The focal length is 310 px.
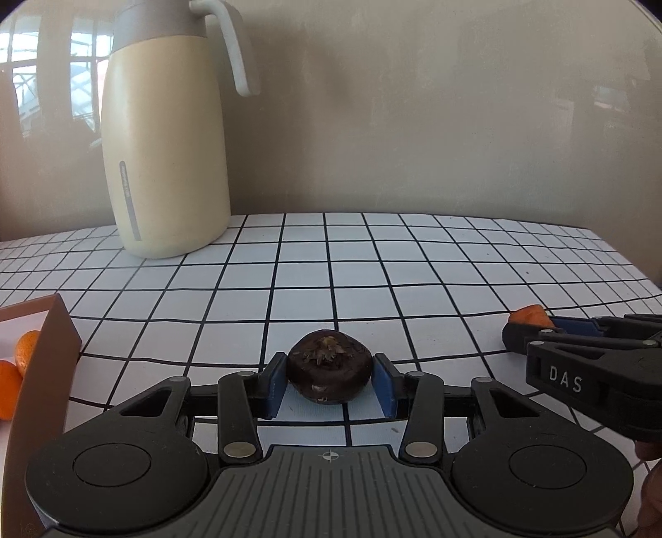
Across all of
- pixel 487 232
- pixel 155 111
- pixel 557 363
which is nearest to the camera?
pixel 557 363

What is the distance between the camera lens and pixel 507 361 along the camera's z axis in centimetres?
18.1

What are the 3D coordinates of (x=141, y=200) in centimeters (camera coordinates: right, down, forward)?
(-17.3, -7.8, 23.6)

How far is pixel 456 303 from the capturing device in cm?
23.4

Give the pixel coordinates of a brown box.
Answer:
(46,364)

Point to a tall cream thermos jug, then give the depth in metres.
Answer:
(166, 145), 0.223 metres

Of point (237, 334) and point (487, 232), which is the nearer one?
point (237, 334)

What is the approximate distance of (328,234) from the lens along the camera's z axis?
32.7 centimetres

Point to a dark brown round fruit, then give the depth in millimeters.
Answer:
[329,366], 136 millimeters

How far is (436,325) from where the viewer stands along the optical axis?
0.694ft

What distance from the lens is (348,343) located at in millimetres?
146

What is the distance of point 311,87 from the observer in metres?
0.320

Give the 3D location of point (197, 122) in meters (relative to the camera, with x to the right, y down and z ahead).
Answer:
(-0.121, -0.148, 0.233)

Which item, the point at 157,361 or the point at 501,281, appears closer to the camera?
the point at 157,361

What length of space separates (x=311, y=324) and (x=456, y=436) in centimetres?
12.0

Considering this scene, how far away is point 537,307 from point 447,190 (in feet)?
0.890

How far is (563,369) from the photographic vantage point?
92 millimetres

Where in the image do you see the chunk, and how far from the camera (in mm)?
(531,315), 170 mm

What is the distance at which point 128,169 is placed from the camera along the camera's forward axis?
0.219 metres

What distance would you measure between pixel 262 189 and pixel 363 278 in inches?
8.35

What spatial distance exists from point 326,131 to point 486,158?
228mm
